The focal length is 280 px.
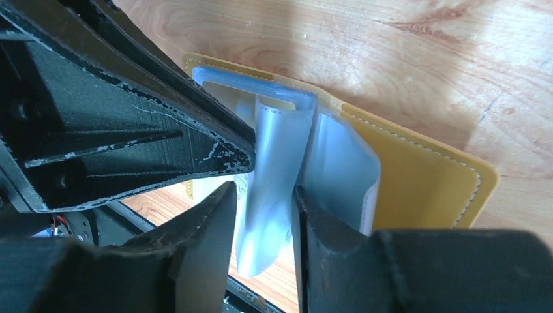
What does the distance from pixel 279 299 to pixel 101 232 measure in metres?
0.234

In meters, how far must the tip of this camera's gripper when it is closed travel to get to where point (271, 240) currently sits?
0.032

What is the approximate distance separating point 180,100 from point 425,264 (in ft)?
0.299

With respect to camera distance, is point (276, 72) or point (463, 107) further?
point (276, 72)

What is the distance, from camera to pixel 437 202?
12.2 cm

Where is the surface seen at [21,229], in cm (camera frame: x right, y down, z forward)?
(-28.8, 8.6, 31.7)

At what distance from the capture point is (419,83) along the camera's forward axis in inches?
4.36

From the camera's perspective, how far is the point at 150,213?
10.01 inches

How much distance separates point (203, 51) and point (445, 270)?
15.7 centimetres

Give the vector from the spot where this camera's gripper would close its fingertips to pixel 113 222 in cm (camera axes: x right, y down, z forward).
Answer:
(-16.6, 5.5, 14.9)

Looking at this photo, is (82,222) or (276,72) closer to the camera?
(276,72)

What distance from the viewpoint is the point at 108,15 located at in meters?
0.096

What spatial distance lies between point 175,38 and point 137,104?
86 mm

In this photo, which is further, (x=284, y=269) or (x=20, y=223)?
(x=20, y=223)

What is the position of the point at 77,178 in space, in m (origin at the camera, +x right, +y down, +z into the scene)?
(-0.078, 0.009, 0.110)

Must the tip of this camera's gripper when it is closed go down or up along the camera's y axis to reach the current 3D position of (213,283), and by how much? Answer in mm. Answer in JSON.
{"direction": "down", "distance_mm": 28}

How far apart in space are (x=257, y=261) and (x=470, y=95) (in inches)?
5.22

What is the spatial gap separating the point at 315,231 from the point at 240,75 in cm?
9.1

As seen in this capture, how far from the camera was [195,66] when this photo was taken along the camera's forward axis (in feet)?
0.536

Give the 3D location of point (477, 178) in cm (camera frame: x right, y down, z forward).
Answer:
(8.2, 0.9, 11.2)

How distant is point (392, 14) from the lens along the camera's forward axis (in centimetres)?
10.7

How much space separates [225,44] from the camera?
149 millimetres

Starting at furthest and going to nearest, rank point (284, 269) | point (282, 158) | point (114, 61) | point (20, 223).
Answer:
point (20, 223), point (284, 269), point (282, 158), point (114, 61)

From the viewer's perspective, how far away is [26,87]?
88 mm

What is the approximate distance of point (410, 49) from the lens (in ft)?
0.354

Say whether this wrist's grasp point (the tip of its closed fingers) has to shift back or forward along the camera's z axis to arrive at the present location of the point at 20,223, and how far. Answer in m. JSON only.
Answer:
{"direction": "forward", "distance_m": 0.166}

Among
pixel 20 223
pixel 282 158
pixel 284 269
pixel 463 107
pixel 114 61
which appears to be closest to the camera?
pixel 114 61
